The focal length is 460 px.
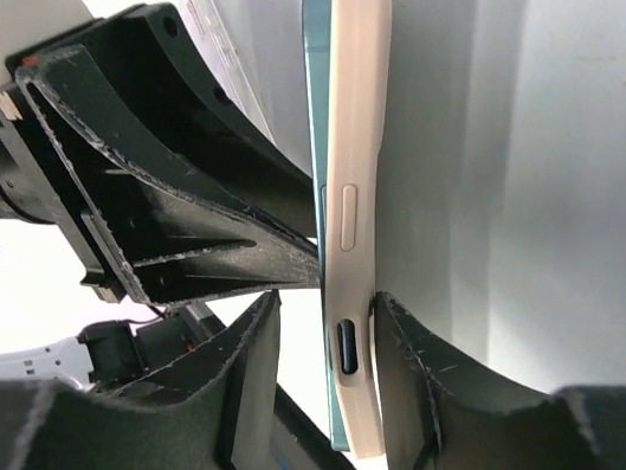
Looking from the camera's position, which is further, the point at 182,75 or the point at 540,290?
the point at 182,75

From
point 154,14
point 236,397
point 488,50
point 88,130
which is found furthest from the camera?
point 154,14

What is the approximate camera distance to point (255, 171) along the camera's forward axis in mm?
197

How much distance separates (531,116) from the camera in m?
0.116

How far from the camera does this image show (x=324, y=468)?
332 millimetres

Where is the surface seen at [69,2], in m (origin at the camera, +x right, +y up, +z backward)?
(-0.088, 0.084, -0.170)

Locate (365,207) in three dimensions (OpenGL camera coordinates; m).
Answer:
(0.014, 0.007, -0.126)

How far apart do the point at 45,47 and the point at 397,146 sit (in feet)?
0.407

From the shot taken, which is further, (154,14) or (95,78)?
(154,14)

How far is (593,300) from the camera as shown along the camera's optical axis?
11.4 cm

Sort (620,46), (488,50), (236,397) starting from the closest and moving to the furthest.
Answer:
(236,397) → (620,46) → (488,50)

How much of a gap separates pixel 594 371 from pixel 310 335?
0.185 metres

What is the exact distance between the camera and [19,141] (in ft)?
0.517

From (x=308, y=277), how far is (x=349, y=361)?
47 mm

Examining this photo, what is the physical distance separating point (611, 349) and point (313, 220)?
0.401 ft

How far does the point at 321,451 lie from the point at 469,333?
22.4cm

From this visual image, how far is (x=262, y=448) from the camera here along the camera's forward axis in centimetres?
9.8

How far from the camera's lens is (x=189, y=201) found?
163 mm

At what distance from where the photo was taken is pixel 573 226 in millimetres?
114

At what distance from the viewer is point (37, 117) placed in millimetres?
154

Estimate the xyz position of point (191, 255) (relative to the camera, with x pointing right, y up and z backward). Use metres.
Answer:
(-0.047, -0.008, -0.180)

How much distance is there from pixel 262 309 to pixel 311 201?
0.274 feet

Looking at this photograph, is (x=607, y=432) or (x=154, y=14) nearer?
(x=607, y=432)
